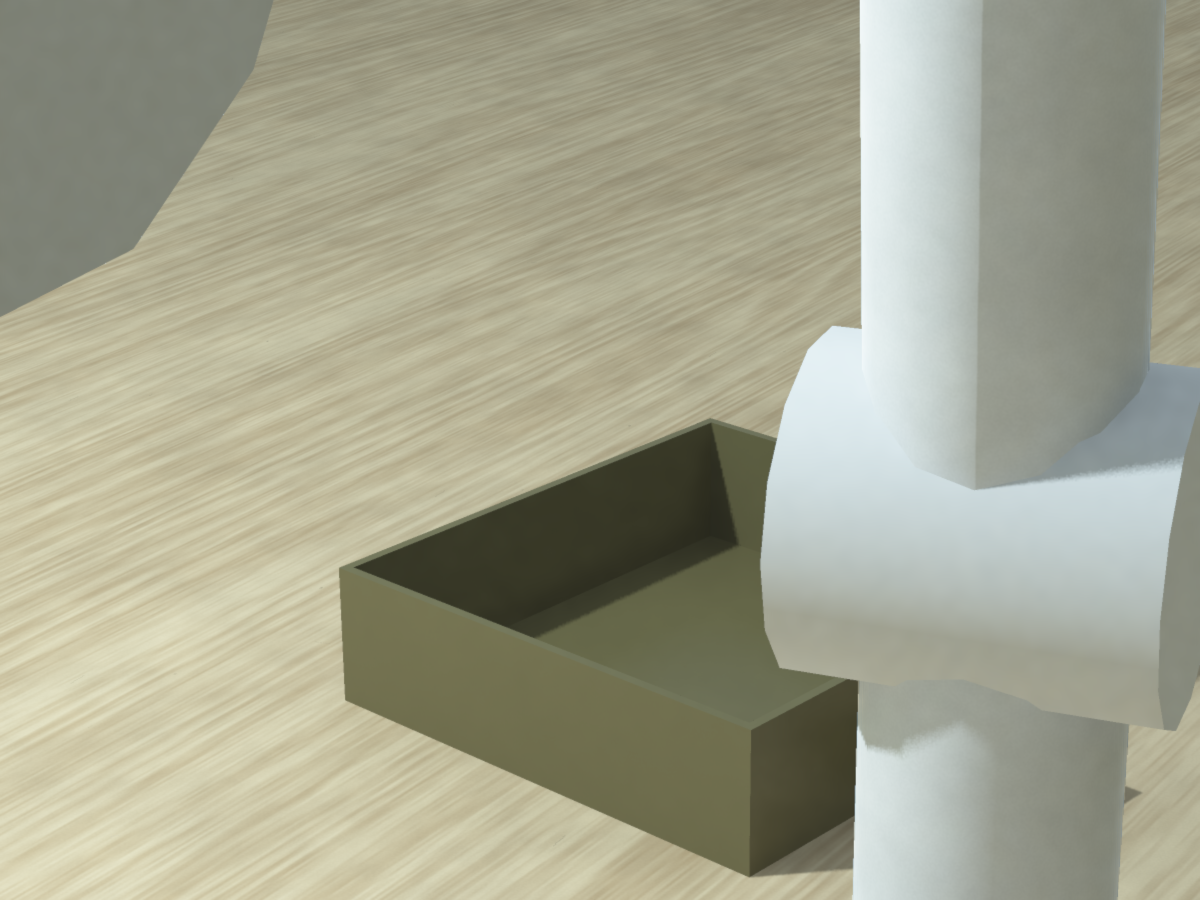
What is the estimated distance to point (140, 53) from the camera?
0.21 m

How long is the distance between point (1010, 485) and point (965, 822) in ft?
0.34

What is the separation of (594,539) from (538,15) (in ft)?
3.90

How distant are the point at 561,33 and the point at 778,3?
0.701ft

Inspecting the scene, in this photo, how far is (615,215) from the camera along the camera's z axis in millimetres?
1757

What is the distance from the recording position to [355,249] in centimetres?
169.3

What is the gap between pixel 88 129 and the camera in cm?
20.6

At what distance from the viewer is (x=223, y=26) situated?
22.3 centimetres

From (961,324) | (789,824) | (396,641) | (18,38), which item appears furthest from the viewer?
(396,641)

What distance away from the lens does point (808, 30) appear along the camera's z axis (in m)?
2.25

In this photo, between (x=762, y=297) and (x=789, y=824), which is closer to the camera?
(x=789, y=824)

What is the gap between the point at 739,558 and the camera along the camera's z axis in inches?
48.63

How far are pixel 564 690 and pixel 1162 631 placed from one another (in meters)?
0.34

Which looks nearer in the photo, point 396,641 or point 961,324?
point 961,324

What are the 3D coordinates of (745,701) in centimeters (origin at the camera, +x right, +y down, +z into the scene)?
(5.8, 10.0, 110.1)

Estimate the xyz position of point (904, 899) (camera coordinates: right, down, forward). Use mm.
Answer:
(88, 129, 793)

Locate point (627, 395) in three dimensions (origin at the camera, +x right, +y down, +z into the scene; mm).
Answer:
(14, -29, 1444)

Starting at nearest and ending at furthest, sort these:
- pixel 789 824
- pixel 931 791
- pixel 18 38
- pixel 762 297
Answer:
pixel 18 38
pixel 931 791
pixel 789 824
pixel 762 297

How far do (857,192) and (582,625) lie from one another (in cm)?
70.0

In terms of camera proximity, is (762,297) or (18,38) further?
(762,297)

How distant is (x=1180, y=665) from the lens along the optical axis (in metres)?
0.76

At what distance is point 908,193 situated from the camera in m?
0.71

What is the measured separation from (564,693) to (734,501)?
0.25 metres
